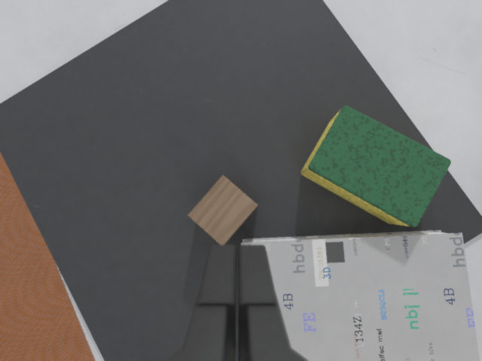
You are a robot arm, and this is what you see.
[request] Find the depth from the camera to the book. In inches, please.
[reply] Estimated at 7.6 inches.
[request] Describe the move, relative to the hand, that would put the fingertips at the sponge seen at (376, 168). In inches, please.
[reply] 4.1 inches to the right, 1.1 inches up and 3.6 inches forward, gripper frame.
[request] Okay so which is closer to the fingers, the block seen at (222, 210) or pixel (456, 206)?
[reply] It would be the block seen at (222, 210).
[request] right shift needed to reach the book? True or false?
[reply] True.
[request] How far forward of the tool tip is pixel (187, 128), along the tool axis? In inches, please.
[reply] About 5.9 inches along the axis.
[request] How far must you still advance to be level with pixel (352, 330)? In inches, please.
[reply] Roughly 2.6 inches.
